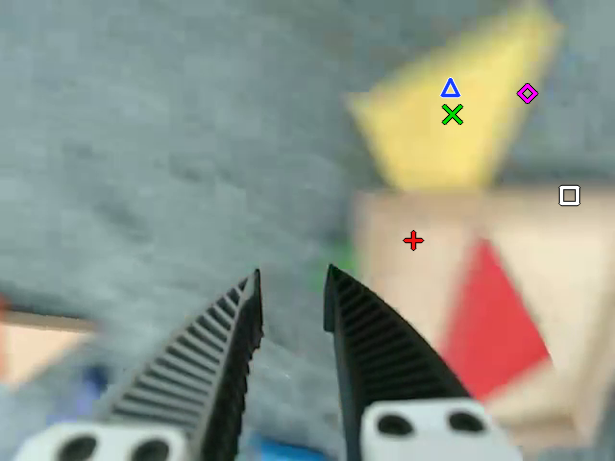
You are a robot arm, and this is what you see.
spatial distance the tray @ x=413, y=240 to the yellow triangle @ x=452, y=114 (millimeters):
50
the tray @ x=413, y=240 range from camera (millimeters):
175
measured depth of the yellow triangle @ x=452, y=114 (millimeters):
159
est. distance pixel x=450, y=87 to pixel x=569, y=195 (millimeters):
66
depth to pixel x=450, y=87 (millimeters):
156
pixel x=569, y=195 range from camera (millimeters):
172
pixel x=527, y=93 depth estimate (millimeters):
161
